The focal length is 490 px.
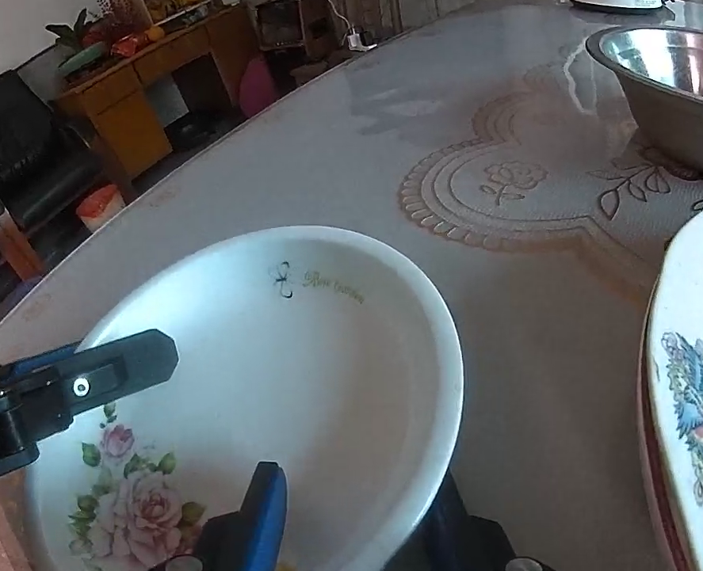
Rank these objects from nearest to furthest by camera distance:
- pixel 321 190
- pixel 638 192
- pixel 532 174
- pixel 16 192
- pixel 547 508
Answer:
pixel 547 508
pixel 638 192
pixel 532 174
pixel 321 190
pixel 16 192

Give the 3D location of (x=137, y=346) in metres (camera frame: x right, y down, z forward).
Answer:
(-0.072, 0.019, 0.153)

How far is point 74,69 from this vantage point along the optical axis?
2.181 metres

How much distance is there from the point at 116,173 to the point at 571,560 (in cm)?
261.4

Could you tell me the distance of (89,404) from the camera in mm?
135

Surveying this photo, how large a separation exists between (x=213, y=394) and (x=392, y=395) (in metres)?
0.068

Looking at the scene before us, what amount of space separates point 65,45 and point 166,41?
592 millimetres

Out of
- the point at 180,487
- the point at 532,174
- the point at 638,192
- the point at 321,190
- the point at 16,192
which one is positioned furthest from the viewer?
the point at 16,192

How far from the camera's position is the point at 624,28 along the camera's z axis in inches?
9.78

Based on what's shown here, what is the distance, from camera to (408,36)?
514mm

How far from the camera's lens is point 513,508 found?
0.116 meters

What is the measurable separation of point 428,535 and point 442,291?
108mm

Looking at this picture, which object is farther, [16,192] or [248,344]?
[16,192]

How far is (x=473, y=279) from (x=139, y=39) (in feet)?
9.316

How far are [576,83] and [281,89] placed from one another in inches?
97.17

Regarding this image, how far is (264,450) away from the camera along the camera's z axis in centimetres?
14.3

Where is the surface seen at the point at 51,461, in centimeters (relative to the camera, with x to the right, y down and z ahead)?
(-10.7, 5.9, 14.1)

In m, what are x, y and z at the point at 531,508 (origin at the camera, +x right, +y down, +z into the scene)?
(0.049, 0.059, 0.115)

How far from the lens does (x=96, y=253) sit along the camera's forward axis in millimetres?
301

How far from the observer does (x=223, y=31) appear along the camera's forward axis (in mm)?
2509

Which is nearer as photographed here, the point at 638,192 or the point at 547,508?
the point at 547,508

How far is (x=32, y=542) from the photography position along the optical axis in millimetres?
115

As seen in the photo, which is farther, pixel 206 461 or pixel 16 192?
pixel 16 192
